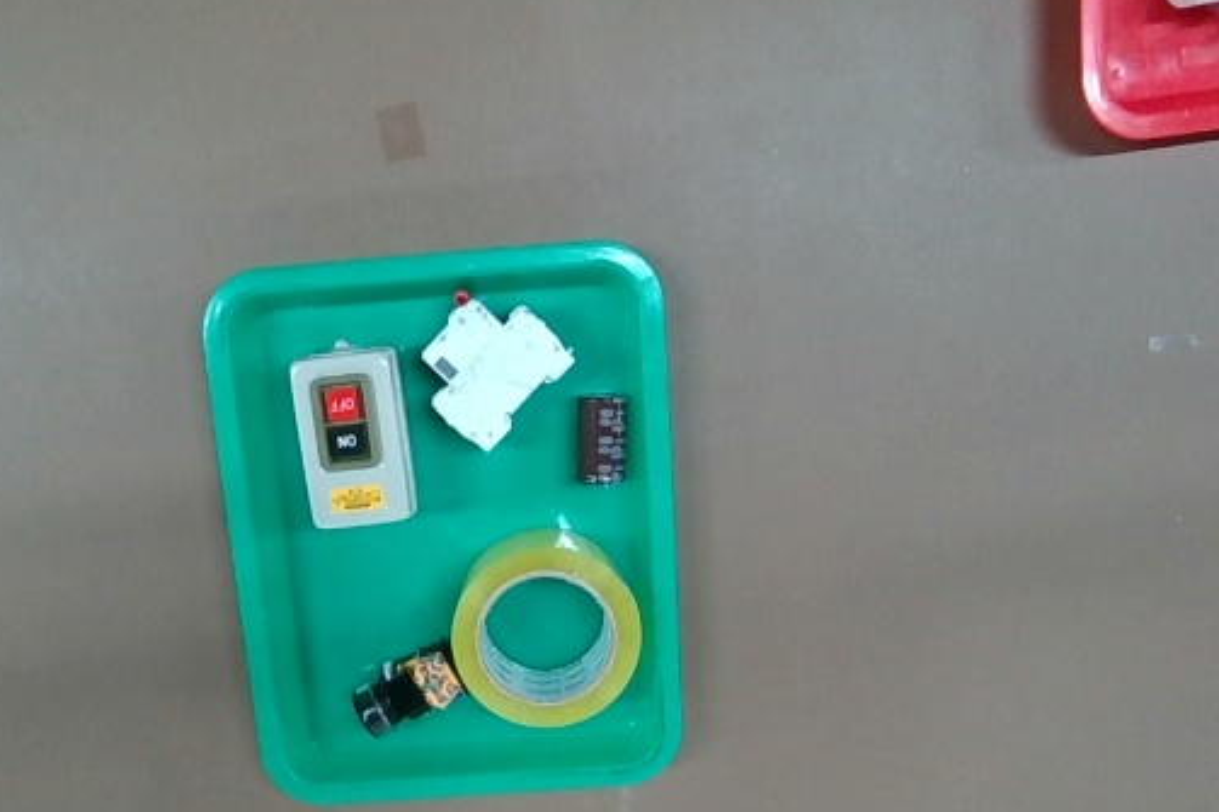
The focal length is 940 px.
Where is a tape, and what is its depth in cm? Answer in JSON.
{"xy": [466, 636], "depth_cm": 54.9}
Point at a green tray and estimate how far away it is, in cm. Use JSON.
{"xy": [255, 636], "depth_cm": 57.6}
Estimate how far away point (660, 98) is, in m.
0.527
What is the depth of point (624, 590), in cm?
54.6
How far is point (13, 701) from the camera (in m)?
0.609
